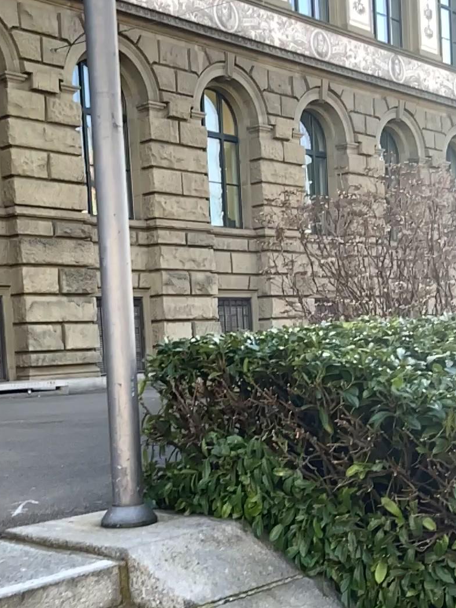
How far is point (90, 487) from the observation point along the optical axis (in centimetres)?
423

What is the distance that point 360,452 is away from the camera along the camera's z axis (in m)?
3.04

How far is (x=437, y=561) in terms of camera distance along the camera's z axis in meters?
2.77

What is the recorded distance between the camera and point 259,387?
346 centimetres

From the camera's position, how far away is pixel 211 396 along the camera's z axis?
3.55 m

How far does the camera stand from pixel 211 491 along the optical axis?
3448 millimetres

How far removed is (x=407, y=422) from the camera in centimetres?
291
